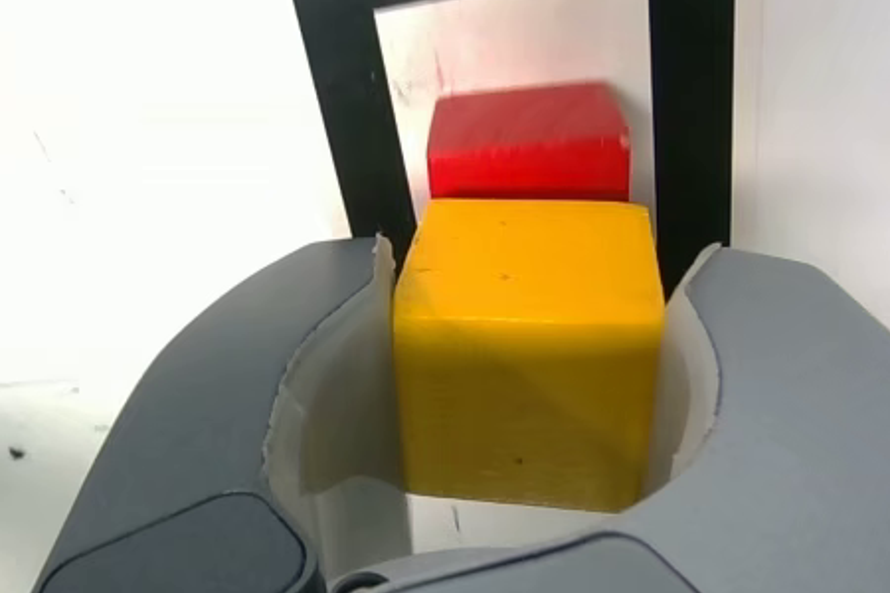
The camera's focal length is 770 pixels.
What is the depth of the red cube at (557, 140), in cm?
15.6
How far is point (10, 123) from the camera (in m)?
0.20
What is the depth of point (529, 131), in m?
0.16
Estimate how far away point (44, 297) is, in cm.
23.3
